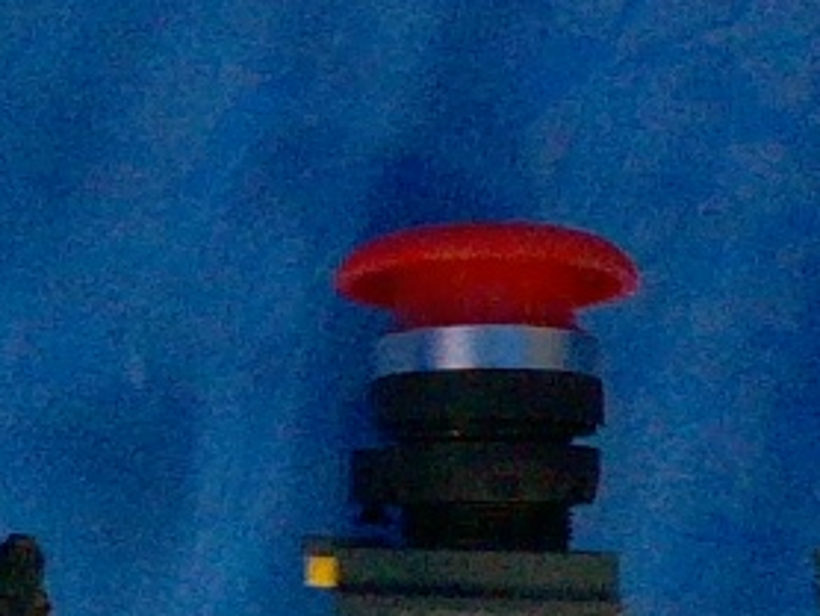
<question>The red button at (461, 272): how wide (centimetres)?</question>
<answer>1.3</answer>
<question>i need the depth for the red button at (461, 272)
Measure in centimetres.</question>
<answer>15.5</answer>
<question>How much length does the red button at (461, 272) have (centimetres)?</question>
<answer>4.1</answer>
